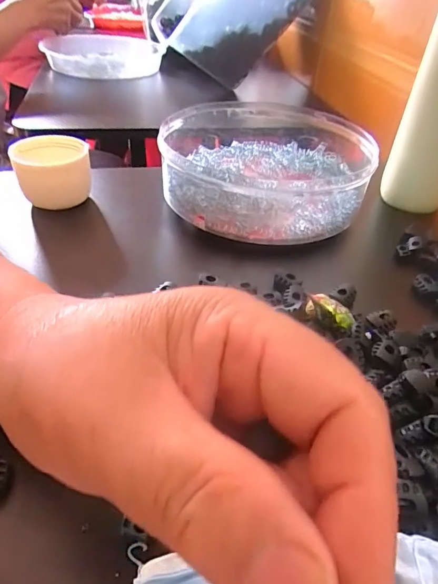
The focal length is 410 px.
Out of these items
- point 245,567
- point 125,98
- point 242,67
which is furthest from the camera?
point 125,98

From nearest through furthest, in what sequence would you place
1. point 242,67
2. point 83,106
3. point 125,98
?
point 242,67 → point 125,98 → point 83,106

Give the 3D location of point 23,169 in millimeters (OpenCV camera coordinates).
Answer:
(-164, -103, 344)

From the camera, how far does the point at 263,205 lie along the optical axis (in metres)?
0.351

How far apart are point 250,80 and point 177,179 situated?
1.276 ft

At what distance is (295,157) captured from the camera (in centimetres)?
43.7

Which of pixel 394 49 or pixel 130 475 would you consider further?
pixel 394 49

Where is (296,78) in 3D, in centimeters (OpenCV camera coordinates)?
(13.6, -37.7, 72.2)

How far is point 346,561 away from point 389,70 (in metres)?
0.687

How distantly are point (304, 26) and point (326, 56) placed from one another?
113 mm

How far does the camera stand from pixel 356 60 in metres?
0.569

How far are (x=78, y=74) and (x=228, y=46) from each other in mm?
327

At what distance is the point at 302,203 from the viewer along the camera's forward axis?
361 millimetres

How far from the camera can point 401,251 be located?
346 mm

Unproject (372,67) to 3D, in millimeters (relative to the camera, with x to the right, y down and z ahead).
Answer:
(221, -323, 590)

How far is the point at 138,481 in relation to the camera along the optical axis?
0.264ft

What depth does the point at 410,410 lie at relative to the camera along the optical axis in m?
0.211

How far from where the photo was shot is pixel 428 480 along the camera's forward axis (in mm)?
187

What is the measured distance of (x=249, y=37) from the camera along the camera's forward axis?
0.559 metres

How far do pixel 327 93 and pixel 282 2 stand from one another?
0.521 feet

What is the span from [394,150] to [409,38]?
28.5cm

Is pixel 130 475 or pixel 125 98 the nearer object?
pixel 130 475

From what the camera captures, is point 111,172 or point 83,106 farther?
point 83,106
